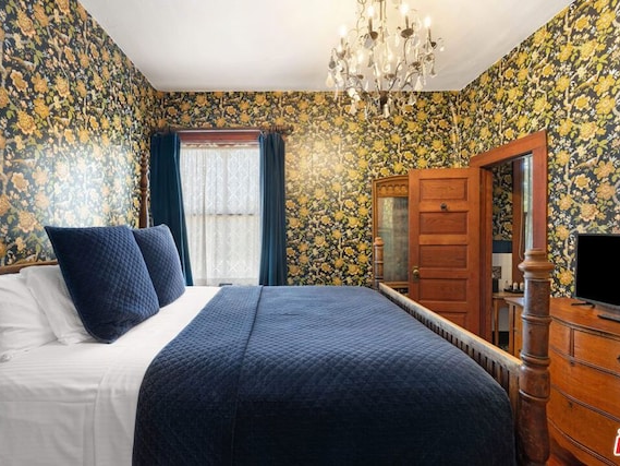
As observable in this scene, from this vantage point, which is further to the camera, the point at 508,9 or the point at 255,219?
the point at 255,219

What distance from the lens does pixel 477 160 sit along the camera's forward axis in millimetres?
3077

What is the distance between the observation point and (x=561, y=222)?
2.11 metres

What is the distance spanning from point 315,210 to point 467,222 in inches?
60.2

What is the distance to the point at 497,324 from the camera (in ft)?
10.6

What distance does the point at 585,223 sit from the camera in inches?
76.6

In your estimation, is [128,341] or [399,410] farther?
[128,341]

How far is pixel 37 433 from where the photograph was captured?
3.30 feet

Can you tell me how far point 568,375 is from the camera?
5.44 ft

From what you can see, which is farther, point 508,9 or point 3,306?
point 508,9

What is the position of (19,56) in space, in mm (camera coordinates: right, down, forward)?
(-1499, -911, 1675)

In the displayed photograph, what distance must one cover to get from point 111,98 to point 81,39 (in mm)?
448

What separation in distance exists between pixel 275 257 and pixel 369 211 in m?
1.12

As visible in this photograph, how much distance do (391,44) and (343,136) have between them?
41.5 inches

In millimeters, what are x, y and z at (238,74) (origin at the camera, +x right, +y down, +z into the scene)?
(-674, -1490, 3004)

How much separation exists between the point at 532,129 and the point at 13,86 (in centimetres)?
331

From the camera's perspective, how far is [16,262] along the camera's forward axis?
5.43 feet

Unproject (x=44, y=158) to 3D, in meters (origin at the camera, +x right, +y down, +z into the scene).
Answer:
(-1.51, -0.42, 1.84)

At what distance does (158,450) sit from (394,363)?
0.76 metres

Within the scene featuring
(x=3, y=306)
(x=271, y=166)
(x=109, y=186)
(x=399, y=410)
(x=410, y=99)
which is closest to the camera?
(x=399, y=410)

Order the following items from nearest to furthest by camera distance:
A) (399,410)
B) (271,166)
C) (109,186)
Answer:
1. (399,410)
2. (109,186)
3. (271,166)

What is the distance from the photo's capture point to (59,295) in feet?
4.60

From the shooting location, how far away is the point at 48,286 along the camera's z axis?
1.40 metres
